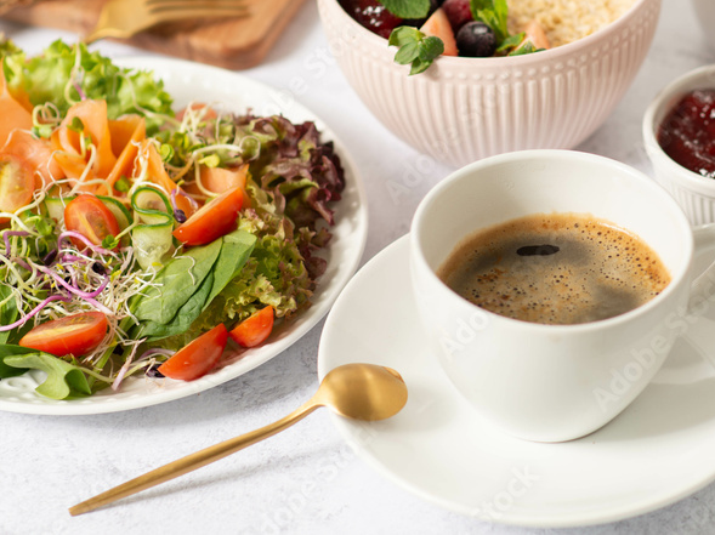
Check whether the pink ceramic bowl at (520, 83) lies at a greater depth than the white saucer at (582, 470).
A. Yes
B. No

A. Yes

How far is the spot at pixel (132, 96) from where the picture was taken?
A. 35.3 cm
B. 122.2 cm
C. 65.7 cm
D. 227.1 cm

C. 65.7 cm

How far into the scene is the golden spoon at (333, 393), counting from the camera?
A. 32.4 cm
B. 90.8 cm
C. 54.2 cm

C. 54.2 cm

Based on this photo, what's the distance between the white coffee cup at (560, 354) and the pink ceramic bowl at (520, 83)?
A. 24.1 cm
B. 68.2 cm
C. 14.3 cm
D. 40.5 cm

C. 14.3 cm

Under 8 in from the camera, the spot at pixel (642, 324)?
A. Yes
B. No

B. No

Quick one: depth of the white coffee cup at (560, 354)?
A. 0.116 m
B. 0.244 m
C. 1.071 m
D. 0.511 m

D. 0.511 m

